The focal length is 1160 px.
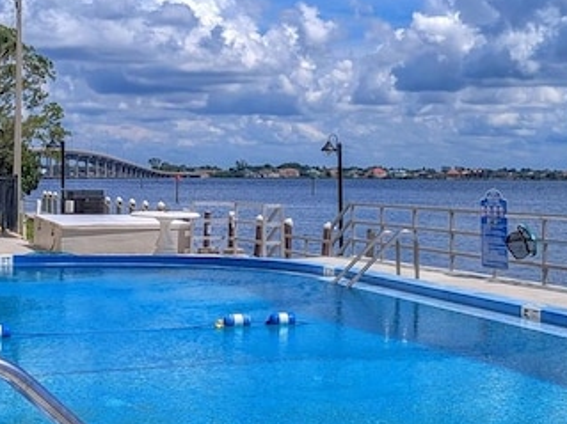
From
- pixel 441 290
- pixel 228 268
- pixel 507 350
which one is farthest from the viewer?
pixel 228 268

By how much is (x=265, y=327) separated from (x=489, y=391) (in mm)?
4073

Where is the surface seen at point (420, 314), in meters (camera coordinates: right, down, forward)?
(1.61, 1.22, 13.57)

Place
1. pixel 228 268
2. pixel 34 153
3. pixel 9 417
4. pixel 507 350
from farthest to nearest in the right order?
pixel 34 153 > pixel 228 268 > pixel 507 350 > pixel 9 417

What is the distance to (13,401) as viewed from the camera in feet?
29.9

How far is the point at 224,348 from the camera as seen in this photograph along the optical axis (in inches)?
463

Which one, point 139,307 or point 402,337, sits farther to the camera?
point 139,307

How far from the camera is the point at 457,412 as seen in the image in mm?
8737

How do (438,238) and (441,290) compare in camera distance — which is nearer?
(441,290)

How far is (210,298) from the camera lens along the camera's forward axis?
622 inches

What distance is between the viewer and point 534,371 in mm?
10112

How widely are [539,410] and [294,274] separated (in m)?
9.79

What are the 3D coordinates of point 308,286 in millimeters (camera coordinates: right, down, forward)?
(363, 1080, 16777)

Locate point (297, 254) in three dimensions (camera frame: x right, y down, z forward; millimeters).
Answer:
(284, 839, 22807)

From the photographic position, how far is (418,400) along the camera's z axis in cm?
921

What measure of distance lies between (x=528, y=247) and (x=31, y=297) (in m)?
6.69

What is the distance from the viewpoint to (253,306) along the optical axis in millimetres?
14863

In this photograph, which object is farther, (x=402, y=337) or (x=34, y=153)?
(x=34, y=153)

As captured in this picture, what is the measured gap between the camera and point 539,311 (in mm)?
12339

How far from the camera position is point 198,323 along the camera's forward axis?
1344 cm

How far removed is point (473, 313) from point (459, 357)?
2401 mm

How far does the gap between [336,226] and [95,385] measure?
1205 centimetres

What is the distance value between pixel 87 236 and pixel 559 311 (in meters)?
11.3
